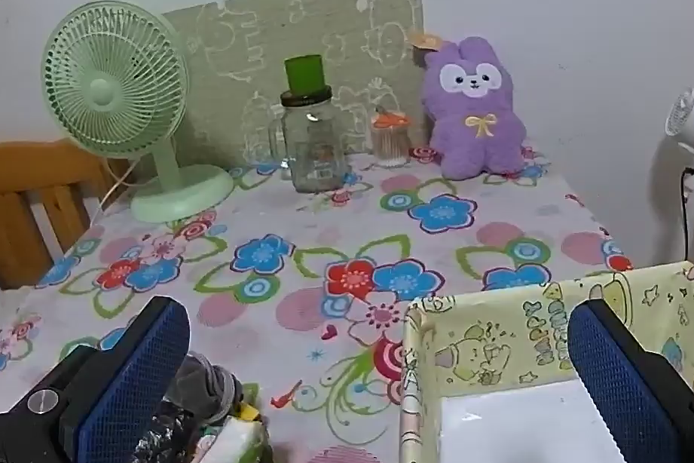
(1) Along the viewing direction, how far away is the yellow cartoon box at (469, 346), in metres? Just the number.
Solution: 0.276
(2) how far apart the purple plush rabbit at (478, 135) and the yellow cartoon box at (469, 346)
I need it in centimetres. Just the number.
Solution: 39.7
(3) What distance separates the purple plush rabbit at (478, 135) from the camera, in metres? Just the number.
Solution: 0.631
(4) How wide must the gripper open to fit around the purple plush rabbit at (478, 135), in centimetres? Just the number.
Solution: 12.4
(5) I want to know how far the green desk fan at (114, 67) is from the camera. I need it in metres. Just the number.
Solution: 0.499
